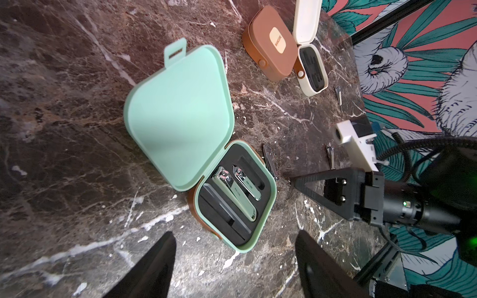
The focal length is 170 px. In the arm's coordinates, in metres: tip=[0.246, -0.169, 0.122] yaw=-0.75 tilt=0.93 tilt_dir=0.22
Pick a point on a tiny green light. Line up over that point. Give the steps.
Tiny green light: at (405, 203)
Going straight down, the gripper lands at: (173, 216)
Offset right in the image ≈ 0.259 m
Offset up in the image ≈ 0.009 m
Image right, in the arm's axes = (cos(yaw), sin(yaw)) = (cos(-0.75), sin(-0.75)) = (0.732, -0.682)
Image up, in the arm's axes = (-sin(yaw), cos(yaw)) = (0.682, 0.732)
Move = offset right * image right + offset up * image up = 0.259 * (0.732, -0.682) + 0.009 * (0.682, 0.732) = (0.196, -0.170) m
New position = tip + move = (0.246, -0.169) + (0.196, -0.170) = (0.442, -0.339) m
Distance to move = sqrt(0.196^2 + (-0.170)^2) = 0.259 m
Lined up before moving (within 0.02 m)? 0.259 >= 0.02, so no
